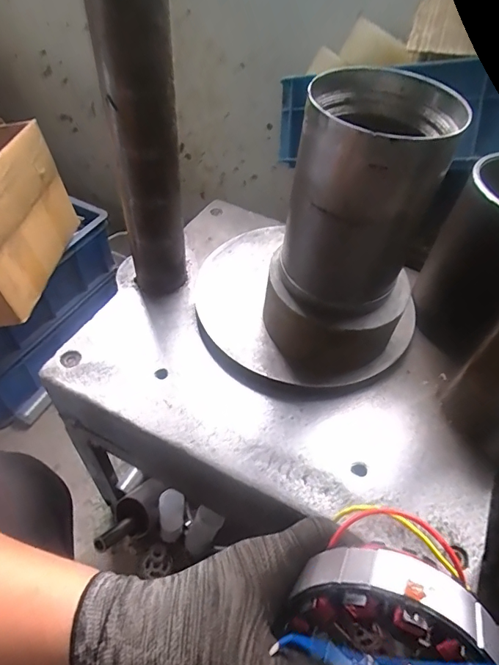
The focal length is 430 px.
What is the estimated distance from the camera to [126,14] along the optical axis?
328 millimetres

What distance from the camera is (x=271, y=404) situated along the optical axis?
44.7 centimetres

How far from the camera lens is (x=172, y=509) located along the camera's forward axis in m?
0.67

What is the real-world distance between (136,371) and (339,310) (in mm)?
225

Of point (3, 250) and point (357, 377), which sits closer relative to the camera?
point (357, 377)

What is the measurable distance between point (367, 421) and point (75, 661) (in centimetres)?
31.8

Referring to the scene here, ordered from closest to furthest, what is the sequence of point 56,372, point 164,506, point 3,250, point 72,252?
point 56,372, point 3,250, point 164,506, point 72,252

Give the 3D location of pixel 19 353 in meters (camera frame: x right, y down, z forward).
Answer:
(-0.446, 0.041, 0.831)

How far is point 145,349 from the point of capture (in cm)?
48.2

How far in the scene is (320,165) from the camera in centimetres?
32.8

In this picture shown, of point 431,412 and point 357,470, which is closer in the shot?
point 357,470

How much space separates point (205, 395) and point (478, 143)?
1.493 feet

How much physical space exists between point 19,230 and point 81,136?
0.70m

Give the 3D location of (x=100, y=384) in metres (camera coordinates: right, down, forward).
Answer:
(-0.158, 0.055, 0.457)

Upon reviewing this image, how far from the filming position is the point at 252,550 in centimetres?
25.6

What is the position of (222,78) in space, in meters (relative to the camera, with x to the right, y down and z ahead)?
(-0.059, -0.556, 0.937)

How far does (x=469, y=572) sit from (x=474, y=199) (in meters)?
0.34

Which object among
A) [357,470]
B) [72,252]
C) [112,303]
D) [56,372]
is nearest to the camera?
[357,470]

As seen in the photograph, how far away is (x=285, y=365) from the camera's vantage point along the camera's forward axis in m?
0.46

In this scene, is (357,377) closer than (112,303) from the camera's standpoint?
Yes

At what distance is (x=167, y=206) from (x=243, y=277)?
141 millimetres

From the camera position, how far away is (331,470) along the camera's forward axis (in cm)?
41.1

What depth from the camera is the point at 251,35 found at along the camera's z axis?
82.6cm
